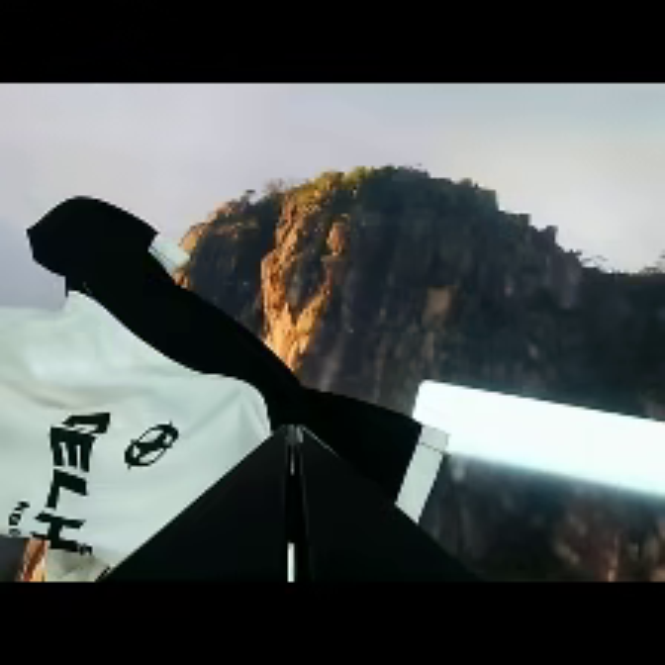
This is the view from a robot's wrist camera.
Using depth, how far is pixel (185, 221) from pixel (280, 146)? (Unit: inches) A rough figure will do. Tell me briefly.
roughly 4 inches

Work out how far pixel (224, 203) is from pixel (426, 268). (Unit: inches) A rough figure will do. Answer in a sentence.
I'd say 6 inches.

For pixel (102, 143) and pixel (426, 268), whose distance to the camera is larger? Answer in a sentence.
It's pixel (102, 143).

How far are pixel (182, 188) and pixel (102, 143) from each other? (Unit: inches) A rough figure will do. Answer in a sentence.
That's roughly 3 inches.

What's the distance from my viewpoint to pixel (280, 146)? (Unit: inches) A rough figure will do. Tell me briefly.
20 inches from the camera.

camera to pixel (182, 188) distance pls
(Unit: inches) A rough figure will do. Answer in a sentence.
Pixel (182, 188) sits about 20 inches away.

